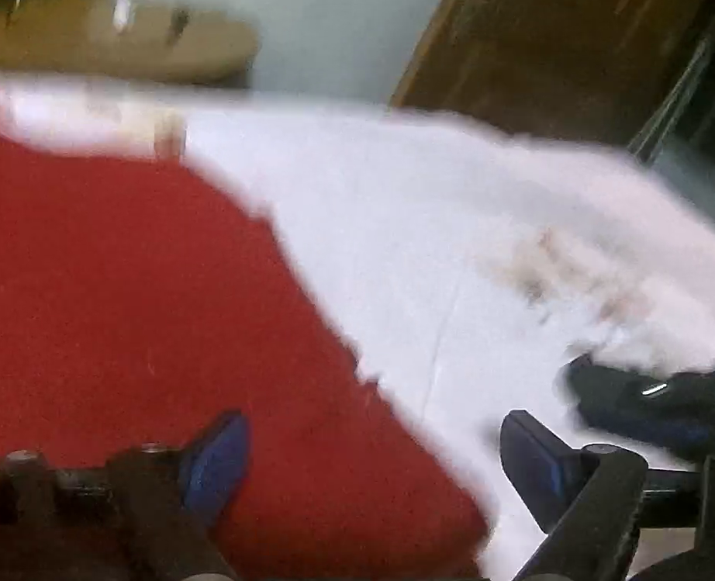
nearer to lens (the surface at column 443, row 72 / the surface at column 584, row 323): surface at column 584, row 323
the surface at column 477, row 468 range from camera (centimetres): 25.3
foreground pick, the surface at column 341, row 303 vs the surface at column 94, row 60: surface at column 341, row 303
the surface at column 658, row 67 vs the surface at column 436, row 229 depth delta (centimetres): 120.7
